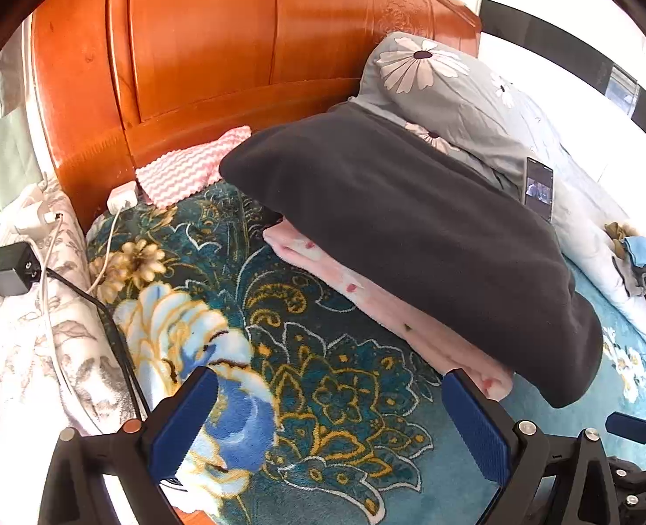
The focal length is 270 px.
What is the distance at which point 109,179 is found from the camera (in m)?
0.33

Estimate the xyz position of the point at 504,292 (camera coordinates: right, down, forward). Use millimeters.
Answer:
(146, 21, 183)

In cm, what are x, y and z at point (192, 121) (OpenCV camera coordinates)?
(-23.3, -26.1, 40.5)

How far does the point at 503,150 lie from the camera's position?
42.5 cm

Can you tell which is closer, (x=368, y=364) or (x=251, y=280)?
(x=368, y=364)

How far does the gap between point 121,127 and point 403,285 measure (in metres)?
0.44

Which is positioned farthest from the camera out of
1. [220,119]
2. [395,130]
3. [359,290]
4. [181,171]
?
[220,119]

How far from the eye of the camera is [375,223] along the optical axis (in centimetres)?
21.4

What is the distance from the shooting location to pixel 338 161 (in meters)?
0.24

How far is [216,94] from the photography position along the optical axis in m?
0.40

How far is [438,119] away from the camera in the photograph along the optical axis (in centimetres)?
49.4

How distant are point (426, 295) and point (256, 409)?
159mm

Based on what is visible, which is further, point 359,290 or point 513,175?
point 513,175

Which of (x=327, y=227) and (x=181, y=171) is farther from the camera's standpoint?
(x=181, y=171)

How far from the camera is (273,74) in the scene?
45.0cm

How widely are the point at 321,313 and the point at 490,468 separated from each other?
0.20 metres

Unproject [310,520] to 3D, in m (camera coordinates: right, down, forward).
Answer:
(-0.009, 0.184, 0.129)

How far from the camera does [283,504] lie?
0.14m

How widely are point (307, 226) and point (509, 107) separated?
0.76m

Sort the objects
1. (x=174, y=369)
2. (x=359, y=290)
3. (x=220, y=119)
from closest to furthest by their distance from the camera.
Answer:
1. (x=174, y=369)
2. (x=359, y=290)
3. (x=220, y=119)

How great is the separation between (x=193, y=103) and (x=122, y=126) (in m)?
0.14

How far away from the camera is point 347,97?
2.101 ft

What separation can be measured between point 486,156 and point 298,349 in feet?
1.66
